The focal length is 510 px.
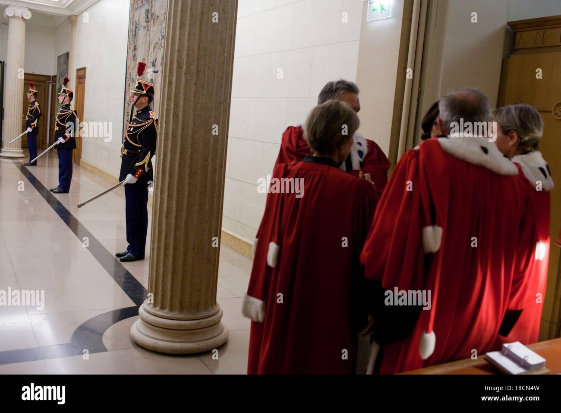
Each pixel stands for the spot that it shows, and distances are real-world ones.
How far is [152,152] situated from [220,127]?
2199 mm

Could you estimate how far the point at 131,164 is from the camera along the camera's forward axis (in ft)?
16.6

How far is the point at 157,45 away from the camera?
8.48 meters

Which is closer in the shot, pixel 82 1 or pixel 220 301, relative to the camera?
pixel 220 301

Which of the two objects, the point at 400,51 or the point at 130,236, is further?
the point at 130,236

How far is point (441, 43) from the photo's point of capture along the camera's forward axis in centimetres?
367

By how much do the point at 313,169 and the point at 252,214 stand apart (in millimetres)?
3866

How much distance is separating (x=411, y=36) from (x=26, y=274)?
3745 mm

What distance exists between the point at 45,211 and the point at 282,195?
6.09 metres

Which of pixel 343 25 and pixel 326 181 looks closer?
pixel 326 181

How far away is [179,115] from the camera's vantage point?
9.74 feet

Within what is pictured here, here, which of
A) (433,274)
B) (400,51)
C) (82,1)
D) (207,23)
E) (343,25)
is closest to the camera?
(433,274)

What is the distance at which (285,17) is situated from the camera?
5.42 metres

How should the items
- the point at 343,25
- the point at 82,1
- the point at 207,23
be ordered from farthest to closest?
the point at 82,1 → the point at 343,25 → the point at 207,23

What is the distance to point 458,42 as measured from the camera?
3.70 metres

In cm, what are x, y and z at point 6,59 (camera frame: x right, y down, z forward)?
(-833, -446, 1538)

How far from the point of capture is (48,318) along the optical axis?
11.6 ft

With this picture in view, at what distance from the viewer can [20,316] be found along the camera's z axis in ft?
11.6

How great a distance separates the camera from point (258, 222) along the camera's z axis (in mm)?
5703

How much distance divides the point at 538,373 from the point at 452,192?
66cm

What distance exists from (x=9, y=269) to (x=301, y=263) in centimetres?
354

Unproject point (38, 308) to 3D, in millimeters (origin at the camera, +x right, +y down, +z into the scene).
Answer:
(-1777, 745, 3707)

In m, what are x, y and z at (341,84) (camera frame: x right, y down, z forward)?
(0.30, -0.59, 2.46)
